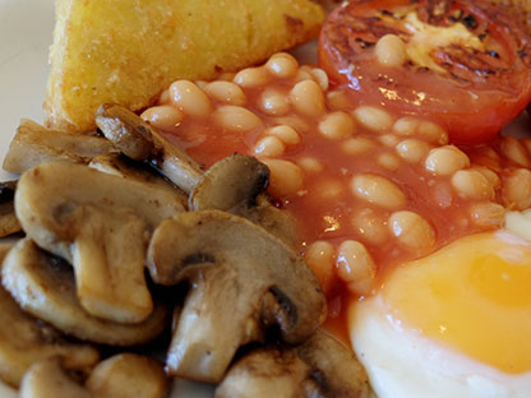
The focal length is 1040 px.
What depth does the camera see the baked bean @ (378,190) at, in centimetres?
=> 24.0
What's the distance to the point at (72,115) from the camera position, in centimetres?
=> 24.5
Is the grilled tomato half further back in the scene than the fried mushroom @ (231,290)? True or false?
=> true
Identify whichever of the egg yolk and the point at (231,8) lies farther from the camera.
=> point at (231,8)
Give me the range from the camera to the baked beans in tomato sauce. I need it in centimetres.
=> 24.6
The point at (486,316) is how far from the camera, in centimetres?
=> 22.3
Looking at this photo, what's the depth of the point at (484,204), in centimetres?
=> 24.8
